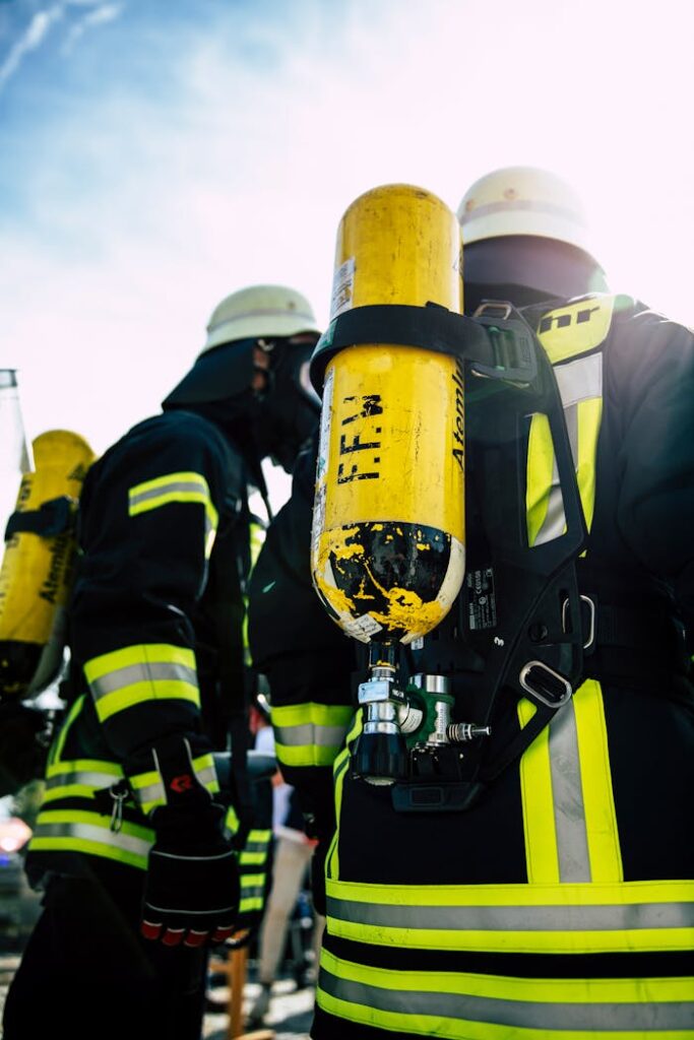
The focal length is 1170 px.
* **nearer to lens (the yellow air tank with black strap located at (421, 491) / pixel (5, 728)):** the yellow air tank with black strap located at (421, 491)
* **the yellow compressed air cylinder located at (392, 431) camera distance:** 1.2 m
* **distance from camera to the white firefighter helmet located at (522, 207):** 1.7 m
